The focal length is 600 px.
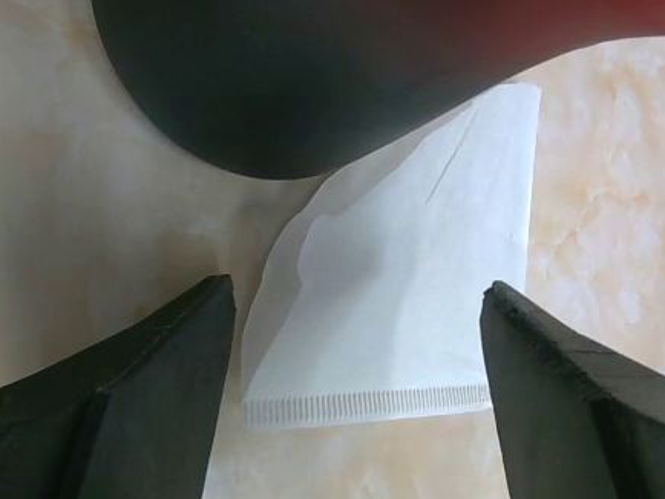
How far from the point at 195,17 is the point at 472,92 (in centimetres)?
5.5

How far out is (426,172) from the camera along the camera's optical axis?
19.6cm

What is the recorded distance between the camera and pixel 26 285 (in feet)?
0.426

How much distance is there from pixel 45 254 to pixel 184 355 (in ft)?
0.145

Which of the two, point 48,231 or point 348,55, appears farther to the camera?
point 48,231

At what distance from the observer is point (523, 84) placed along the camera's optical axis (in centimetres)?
22.2

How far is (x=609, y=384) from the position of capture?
0.272 feet

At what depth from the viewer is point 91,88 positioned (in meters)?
0.136

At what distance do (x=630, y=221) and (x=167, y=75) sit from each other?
0.228 m

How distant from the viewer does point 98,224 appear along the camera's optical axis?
5.43 inches

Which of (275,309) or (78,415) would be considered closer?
(78,415)

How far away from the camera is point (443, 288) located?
19.9 centimetres

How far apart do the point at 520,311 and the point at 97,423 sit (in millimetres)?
79

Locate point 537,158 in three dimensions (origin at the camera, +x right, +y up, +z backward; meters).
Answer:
(0.081, 0.036, -0.232)

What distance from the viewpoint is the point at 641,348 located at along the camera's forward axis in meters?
0.279

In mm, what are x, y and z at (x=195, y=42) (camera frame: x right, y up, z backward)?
(-27, 41, -116)

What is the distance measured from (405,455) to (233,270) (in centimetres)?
8.5

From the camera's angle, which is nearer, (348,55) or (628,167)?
(348,55)

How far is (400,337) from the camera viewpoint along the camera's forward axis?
190mm

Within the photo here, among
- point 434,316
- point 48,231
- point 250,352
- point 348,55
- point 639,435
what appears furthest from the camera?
point 434,316

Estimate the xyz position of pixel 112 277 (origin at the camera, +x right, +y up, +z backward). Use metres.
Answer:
(-0.051, -0.006, -0.140)

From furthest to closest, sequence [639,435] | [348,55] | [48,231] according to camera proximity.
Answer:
1. [48,231]
2. [348,55]
3. [639,435]
